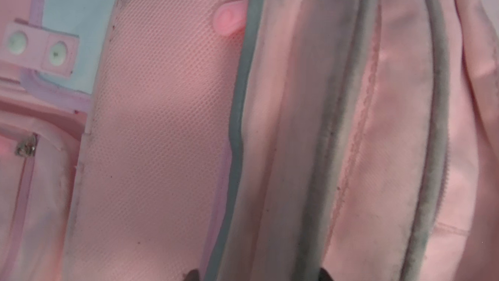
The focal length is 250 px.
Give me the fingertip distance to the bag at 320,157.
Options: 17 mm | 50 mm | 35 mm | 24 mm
50 mm
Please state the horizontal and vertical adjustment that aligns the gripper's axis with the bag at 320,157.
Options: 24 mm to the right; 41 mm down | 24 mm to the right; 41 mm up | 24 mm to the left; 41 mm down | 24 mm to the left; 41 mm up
24 mm to the right; 41 mm up
